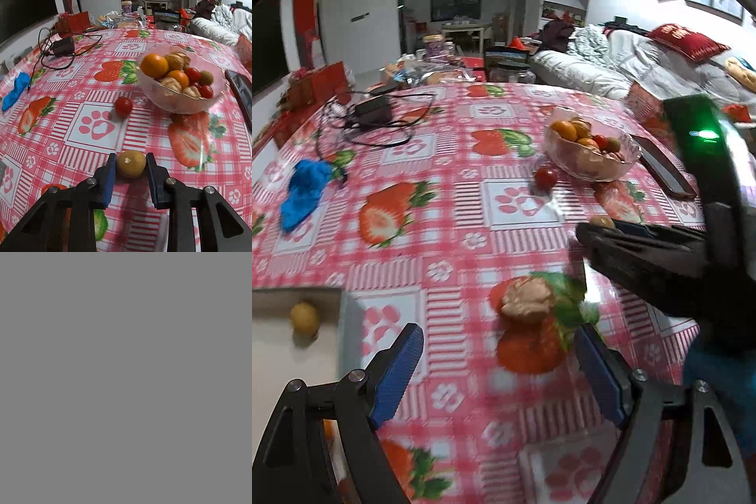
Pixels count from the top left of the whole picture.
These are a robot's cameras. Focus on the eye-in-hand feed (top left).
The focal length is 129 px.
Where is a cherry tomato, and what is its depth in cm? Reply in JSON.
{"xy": [123, 106], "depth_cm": 14.7}
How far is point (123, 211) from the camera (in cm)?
9.7
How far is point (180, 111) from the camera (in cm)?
13.8
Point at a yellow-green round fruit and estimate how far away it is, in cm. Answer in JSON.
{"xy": [131, 163], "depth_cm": 10.4}
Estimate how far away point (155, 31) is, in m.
0.36
